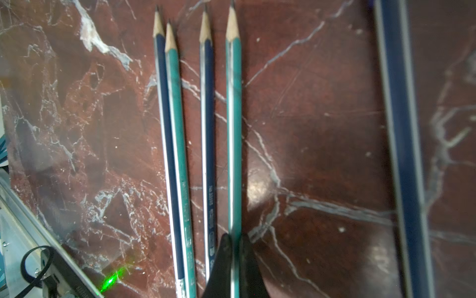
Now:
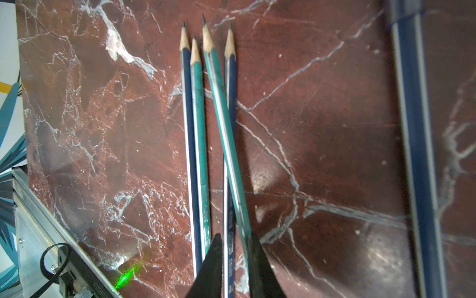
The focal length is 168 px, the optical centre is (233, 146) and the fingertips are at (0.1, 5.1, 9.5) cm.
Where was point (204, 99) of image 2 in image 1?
[181, 90]
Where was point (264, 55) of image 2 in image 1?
[242, 40]
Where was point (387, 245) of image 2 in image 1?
[372, 243]
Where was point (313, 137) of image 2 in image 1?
[294, 128]
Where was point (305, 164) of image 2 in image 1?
[286, 157]
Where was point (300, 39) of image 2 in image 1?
[278, 21]
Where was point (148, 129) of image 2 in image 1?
[125, 124]
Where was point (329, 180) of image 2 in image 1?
[311, 174]
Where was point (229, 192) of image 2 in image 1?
[208, 189]
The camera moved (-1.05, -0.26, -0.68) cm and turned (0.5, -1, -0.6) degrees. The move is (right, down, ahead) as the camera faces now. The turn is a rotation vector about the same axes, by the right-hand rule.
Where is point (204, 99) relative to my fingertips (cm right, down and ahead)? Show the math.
Same point in image 1: (181, 90)
Lens distortion: small
Corrected for the turn = (181, 90) rotated by (-0.5, 1, 0.6) degrees = (185, 91)
Shift in x = 185 − 204 = -19 px
Pixels from centre = 185 − 233 = -48 px
Depth = (focal length × move right − pixels from centre × move ahead) / shift = (168 × (-1.05) − (-48) × (-0.68)) / (-19) = (-176.4 − 32.64) / (-19) = -209.04 / (-19) = 11.0 cm
Right of the camera ≈ -2.0 cm
Down from the camera ≈ -2.9 cm
Offset = (right, down, depth) − fingertips = (-2.0, -2.9, 11.0) − (0.1, 5.1, 9.5) = (-2.1, -8.0, 1.5) cm
Between the fingers? no
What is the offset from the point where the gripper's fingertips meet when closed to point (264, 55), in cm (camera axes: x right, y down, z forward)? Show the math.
Same point in image 1: (242, 40)
Lens distortion: small
Corrected for the turn = (242, 40) rotated by (-0.5, 1, 0.6) degrees = (246, 42)
Shift in x = 246 − 264 = -18 px
Pixels from centre = 246 − 233 = 13 px
Depth = (focal length × move right − pixels from centre × move ahead) / shift = (168 × (-1.05) − 13 × (-0.68)) / (-18) = (-176.4 − (-8.84)) / (-18) = -167.56 / (-18) = 9.3 cm
Right of the camera ≈ 1.7 cm
Down from the camera ≈ -4.7 cm
Offset = (right, down, depth) − fingertips = (1.7, -4.7, 9.3) − (0.1, 5.1, 9.5) = (1.6, -9.8, -0.2) cm
Between the fingers? no
